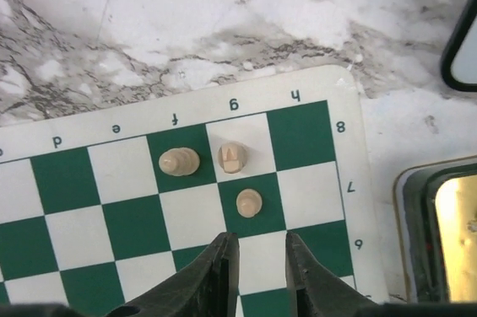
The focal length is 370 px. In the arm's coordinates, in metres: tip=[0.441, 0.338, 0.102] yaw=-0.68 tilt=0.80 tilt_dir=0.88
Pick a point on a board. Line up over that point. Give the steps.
Board: pixel (56, 221)
Where the gripper would land: (264, 214)
Gap right in the picture ≈ -0.130 m
Gap up in the picture ≈ -0.003 m
Picture right, in the arm's axes = (cos(yaw), sin(yaw)) = (cos(-0.68), sin(-0.68)) = (0.778, -0.629)
Picture up, in the arm's axes = (-sin(yaw), cos(yaw)) = (0.629, 0.778)
Move = gap right × picture right + gap up × picture up = -0.130 × (0.778, -0.629) + (-0.003) × (0.629, 0.778) = (-0.103, 0.079) m
Target = tip + move = (0.441, 0.338) + (-0.103, 0.079) = (0.338, 0.417) m
Length of the move = √((-0.103)² + 0.079²) = 0.130 m
Lined up before moving (within 0.02 m)? 0.130 ≥ 0.02, so no
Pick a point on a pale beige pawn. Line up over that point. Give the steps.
Pale beige pawn: pixel (178, 162)
Where the gripper would land: (264, 214)
Gap right in the picture ≈ -0.042 m
Gap up in the picture ≈ 0.033 m
Picture right, in the arm's axes = (cos(yaw), sin(yaw)) = (cos(-0.68), sin(-0.68)) = (0.778, -0.629)
Picture up, in the arm's axes = (-sin(yaw), cos(yaw)) = (0.629, 0.778)
Move = gap right × picture right + gap up × picture up = -0.042 × (0.778, -0.629) + 0.033 × (0.629, 0.778) = (-0.012, 0.052) m
Target = tip + move = (0.441, 0.338) + (-0.012, 0.052) = (0.429, 0.390) m
Length of the move = √((-0.012)² + 0.052²) = 0.053 m
Lined up before moving (within 0.02 m)? 0.053 ≥ 0.02, so no
